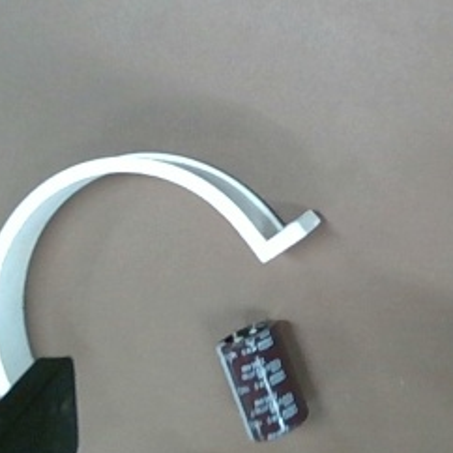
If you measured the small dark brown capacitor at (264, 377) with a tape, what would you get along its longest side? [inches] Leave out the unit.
1.9
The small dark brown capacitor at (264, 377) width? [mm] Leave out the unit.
27
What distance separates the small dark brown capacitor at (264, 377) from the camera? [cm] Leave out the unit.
32.5
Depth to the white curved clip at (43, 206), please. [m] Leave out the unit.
0.353
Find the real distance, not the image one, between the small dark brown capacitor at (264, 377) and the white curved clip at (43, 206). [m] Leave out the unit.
0.135
